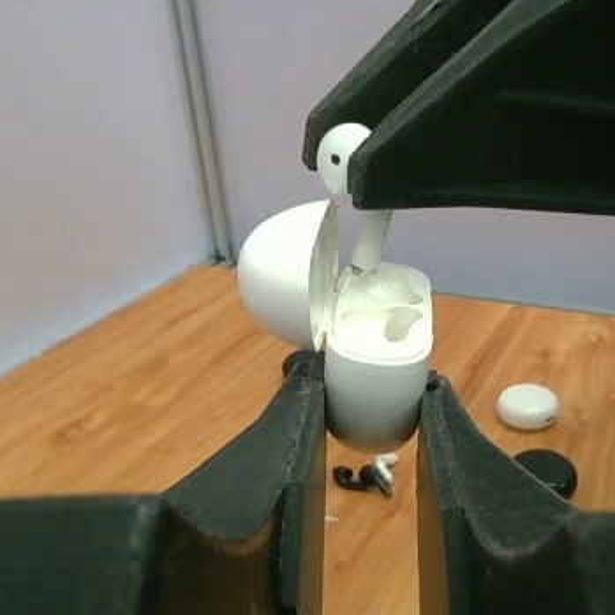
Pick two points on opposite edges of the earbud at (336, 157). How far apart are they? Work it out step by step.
Real size ≈ 1.4 cm
Edges: (326, 186), (350, 123)
Size in the image = √((350 - 326)² + (186 - 123)²) = 67 px
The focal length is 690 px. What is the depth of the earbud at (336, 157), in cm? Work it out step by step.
Depth = focal length · real size / size in the image = 690 · 1.4 / 67 = 14.4 cm
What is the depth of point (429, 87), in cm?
13.9
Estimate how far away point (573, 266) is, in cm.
82.7
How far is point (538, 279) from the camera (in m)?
0.853
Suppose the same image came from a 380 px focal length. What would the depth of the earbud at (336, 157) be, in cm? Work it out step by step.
Depth = focal length · real size / size in the image = 380 · 1.4 / 67 = 7.9 cm
